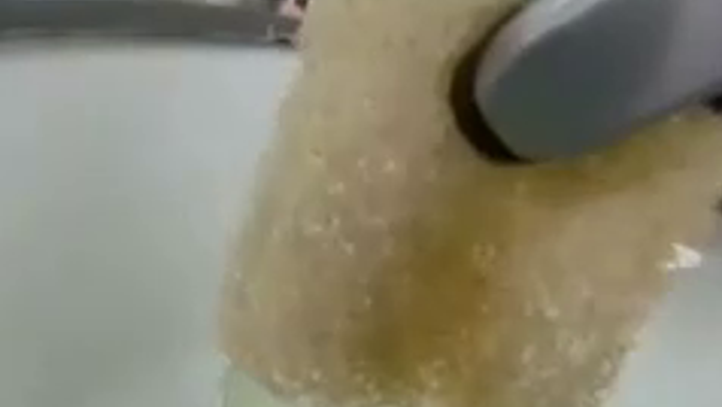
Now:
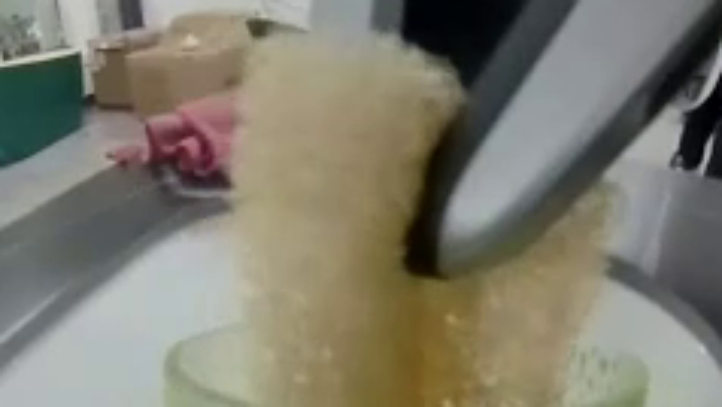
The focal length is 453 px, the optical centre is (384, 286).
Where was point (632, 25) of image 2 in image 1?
moved
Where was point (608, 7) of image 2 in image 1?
moved
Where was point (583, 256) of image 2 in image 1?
moved
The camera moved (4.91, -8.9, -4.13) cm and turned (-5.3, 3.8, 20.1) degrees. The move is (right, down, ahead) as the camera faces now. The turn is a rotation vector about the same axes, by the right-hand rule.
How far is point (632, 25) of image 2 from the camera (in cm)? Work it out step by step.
In image 1: it moved, so can't triangulate
Depth ≈ 6.1 cm
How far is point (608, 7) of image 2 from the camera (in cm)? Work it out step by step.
In image 1: it moved, so can't triangulate
Depth ≈ 6.1 cm
